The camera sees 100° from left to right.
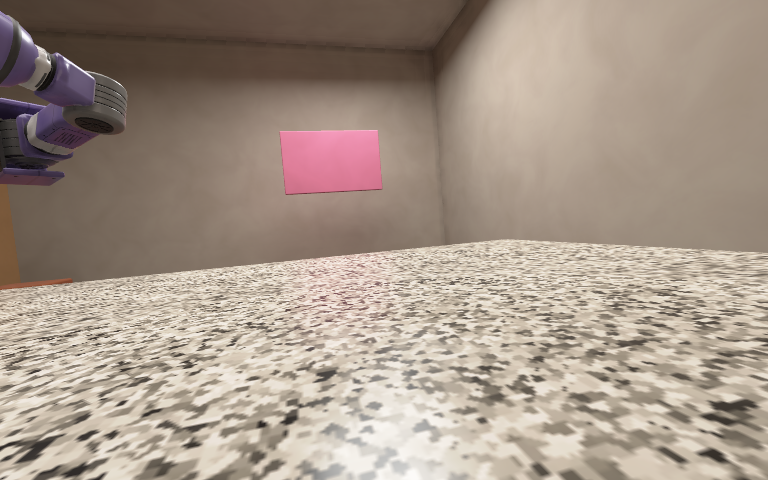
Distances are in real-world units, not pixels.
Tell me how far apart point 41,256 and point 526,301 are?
3991 mm

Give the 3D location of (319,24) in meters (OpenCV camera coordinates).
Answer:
(-0.584, -1.952, 2.937)

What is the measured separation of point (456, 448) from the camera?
0.07 m

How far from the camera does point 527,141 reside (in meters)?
2.21

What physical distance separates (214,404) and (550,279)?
21.5 cm

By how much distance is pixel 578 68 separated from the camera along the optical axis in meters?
1.77

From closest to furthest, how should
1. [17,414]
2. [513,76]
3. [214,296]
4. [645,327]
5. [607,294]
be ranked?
[17,414] < [645,327] < [607,294] < [214,296] < [513,76]

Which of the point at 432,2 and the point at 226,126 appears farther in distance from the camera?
the point at 226,126

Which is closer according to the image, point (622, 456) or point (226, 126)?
point (622, 456)

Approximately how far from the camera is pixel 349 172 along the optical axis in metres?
2.69

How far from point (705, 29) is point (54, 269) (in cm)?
448.7

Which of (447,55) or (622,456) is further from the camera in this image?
(447,55)

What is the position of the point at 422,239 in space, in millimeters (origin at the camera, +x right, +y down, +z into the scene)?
(428, -6, 3602)

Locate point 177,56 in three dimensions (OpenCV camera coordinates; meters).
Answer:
(-1.895, -1.684, 2.977)

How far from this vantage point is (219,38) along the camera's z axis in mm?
3028

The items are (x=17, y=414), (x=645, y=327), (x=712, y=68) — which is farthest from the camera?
(x=712, y=68)

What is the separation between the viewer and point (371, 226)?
3.46 metres

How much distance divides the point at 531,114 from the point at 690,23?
915mm

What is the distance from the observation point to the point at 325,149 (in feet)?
8.66

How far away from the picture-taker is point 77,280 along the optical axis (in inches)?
112.30

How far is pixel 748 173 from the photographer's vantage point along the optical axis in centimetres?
113.7

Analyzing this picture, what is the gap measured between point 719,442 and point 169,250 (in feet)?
11.81

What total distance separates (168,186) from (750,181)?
148.63 inches
